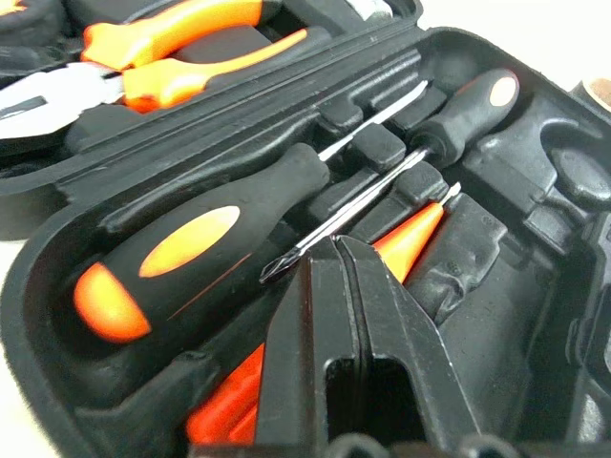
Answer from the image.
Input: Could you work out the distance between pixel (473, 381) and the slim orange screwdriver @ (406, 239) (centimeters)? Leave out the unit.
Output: 4.8
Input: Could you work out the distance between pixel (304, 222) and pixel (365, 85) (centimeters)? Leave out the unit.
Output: 7.1
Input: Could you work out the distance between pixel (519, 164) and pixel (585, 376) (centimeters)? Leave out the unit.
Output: 8.3
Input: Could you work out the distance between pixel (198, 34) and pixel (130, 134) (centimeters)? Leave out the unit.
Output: 6.7
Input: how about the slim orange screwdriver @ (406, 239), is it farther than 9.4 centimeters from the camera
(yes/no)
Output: yes
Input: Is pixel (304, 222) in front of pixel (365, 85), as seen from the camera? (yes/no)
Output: yes
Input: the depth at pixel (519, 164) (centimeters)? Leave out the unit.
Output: 15.2
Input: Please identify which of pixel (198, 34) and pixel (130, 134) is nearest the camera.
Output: pixel (130, 134)
